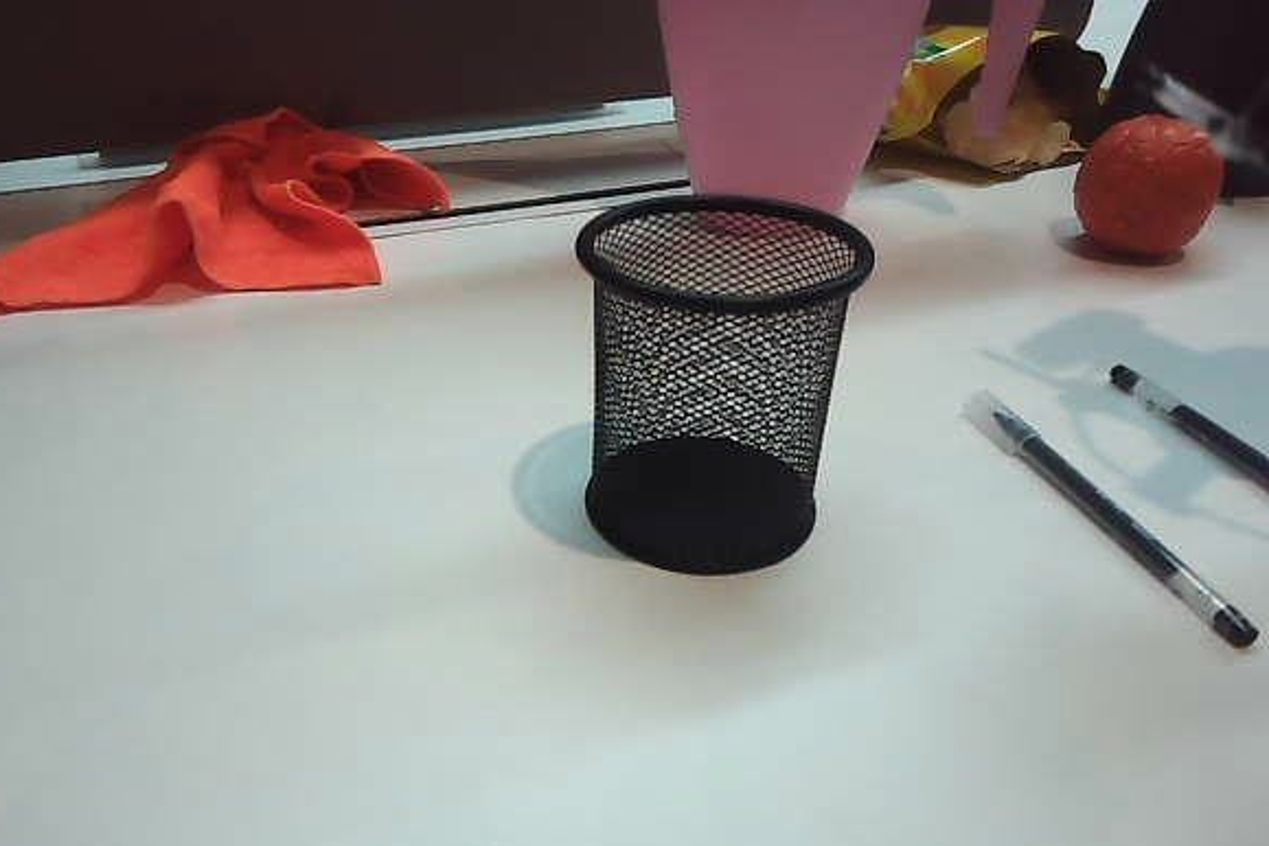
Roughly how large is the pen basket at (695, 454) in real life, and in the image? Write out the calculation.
Real size ≈ 12.4 cm
Edge pixels: (725, 196), (725, 573)
Apparent size = 573 - 196 = 377 px
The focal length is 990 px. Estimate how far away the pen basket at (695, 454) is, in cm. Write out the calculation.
Depth = focal length * real size / apparent size = 990 * 12.4 / 377 = 32.6 cm
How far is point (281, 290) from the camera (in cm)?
50.8
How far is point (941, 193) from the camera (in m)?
0.632
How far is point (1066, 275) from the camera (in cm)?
52.8
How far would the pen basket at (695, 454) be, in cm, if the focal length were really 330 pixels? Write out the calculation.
Depth = focal length * real size / apparent size = 330 * 12.4 / 377 = 10.9 cm
